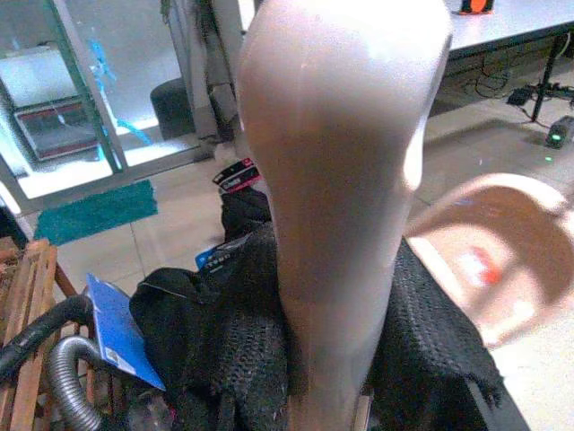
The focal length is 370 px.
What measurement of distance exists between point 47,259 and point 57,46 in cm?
111.3

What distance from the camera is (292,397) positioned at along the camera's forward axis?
0.07 meters

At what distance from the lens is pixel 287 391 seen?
0.206ft

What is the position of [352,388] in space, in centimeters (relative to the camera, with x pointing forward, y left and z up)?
(6.6, -1.1, -3.1)

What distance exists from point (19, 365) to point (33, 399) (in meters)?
0.06

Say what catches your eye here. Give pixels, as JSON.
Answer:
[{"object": "pale beige handle", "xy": [345, 179]}]

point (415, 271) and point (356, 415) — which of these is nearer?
point (415, 271)

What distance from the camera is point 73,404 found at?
507mm

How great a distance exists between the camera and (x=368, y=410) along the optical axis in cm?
8.4

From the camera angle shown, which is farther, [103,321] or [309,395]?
[103,321]

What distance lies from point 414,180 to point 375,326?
0.082 feet

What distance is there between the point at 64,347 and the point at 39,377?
0.05m

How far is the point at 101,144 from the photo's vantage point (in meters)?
1.64

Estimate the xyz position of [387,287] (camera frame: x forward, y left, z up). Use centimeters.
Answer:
(5.9, -1.6, -1.1)

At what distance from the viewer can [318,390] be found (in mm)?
67

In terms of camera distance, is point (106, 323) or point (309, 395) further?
point (106, 323)

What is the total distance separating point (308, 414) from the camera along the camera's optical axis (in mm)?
78

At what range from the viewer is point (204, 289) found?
742 mm
